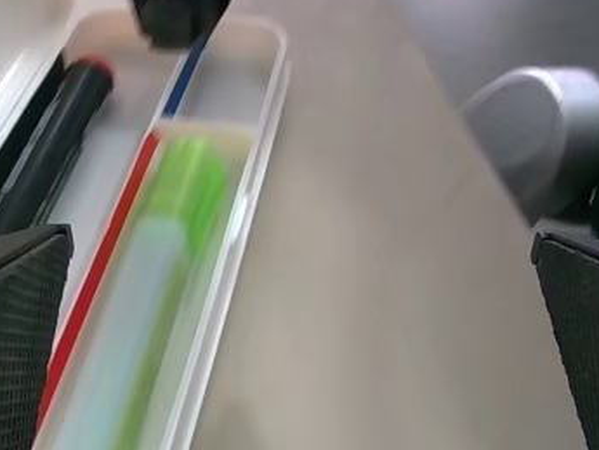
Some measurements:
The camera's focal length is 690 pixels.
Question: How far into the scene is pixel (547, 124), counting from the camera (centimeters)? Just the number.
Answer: 39.8

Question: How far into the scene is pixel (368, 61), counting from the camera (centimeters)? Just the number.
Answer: 26.7

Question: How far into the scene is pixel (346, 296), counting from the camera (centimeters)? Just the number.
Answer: 20.1

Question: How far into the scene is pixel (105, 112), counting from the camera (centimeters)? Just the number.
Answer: 25.0

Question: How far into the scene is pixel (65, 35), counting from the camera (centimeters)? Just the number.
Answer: 26.2

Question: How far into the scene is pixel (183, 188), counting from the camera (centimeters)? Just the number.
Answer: 19.9

